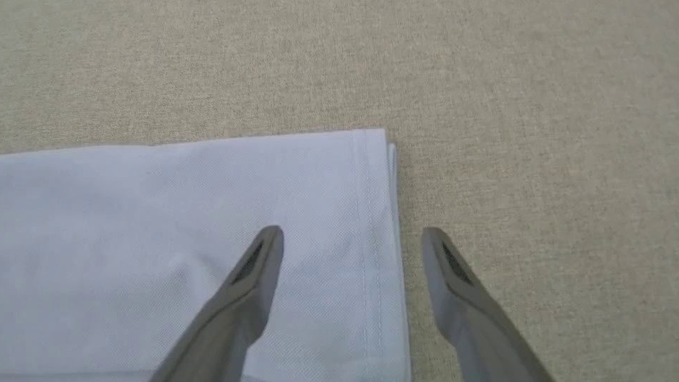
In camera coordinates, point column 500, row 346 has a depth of 6 centimeters.
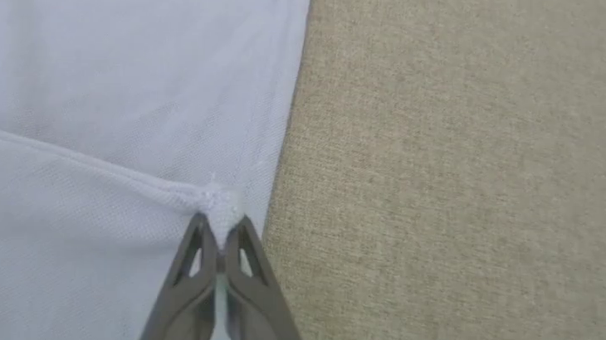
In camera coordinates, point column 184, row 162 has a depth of 16 centimeters.
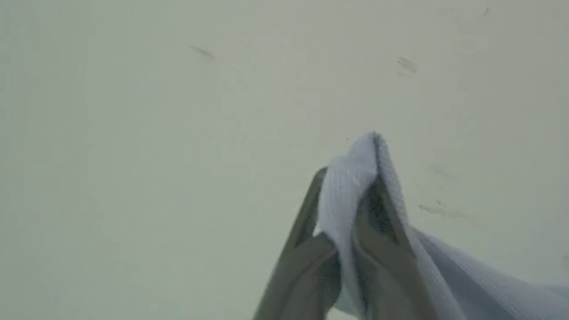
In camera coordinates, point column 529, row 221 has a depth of 29 centimeters.
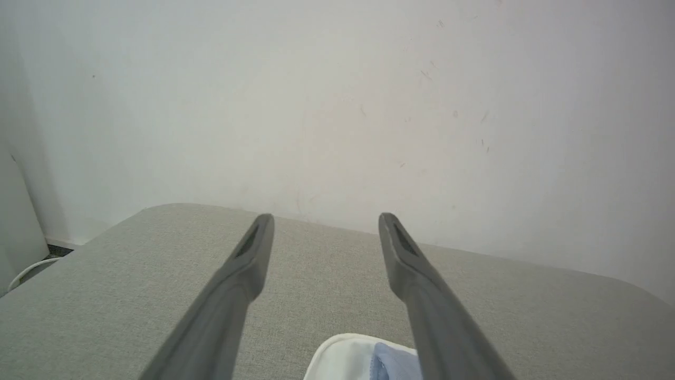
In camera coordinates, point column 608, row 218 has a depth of 63 centimeters.
